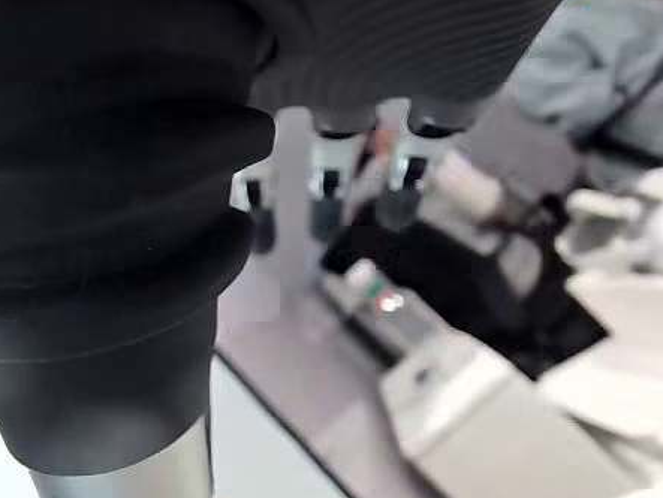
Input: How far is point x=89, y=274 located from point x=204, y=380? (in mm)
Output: distance from point x=89, y=274 to point x=204, y=380 is roughly 39 mm
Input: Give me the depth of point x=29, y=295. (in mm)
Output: From the viewpoint of this photo, point x=29, y=295 is 55 mm away.
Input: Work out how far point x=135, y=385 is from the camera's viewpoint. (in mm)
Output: Point x=135, y=385 appears at a camera distance of 76 mm.
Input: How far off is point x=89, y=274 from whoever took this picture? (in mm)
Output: Measured from the camera, point x=89, y=274 is 57 mm away.
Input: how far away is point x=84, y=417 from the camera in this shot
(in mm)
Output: The depth of point x=84, y=417 is 76 mm.
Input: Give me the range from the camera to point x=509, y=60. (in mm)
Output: The estimated depth of point x=509, y=60 from the camera is 83 mm.
